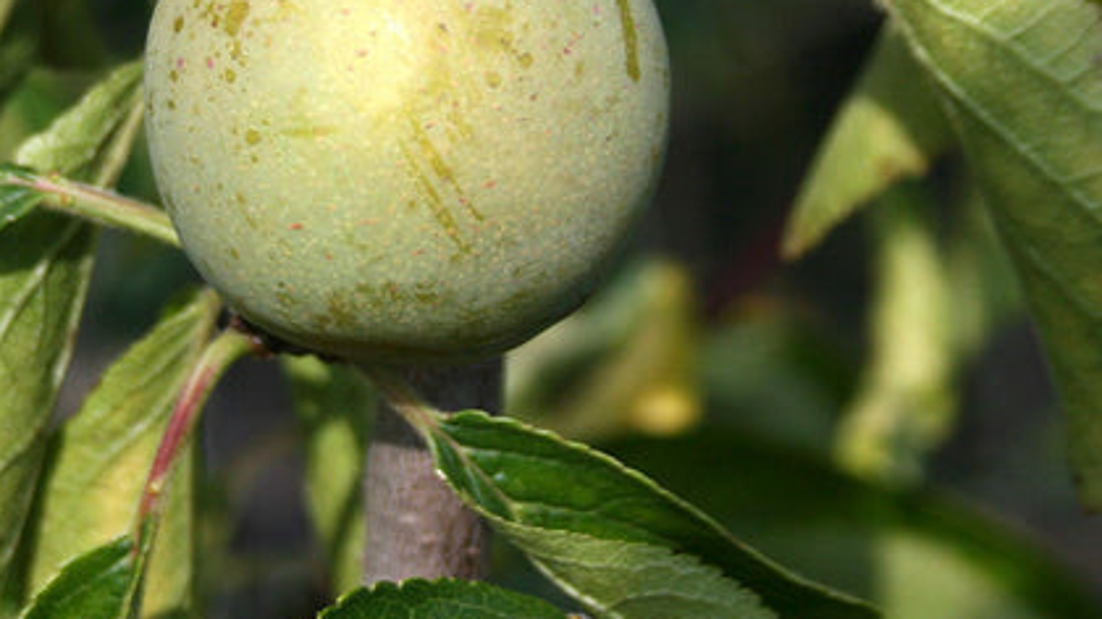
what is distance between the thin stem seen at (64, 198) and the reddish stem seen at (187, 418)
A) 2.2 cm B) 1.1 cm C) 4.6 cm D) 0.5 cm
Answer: A
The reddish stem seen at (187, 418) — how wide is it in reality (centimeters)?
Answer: 0.2 cm
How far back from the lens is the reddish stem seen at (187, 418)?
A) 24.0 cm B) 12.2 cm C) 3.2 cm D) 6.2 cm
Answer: A
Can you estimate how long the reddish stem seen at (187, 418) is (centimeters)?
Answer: 2.1 cm
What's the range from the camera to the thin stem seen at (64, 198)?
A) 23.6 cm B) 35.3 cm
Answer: A
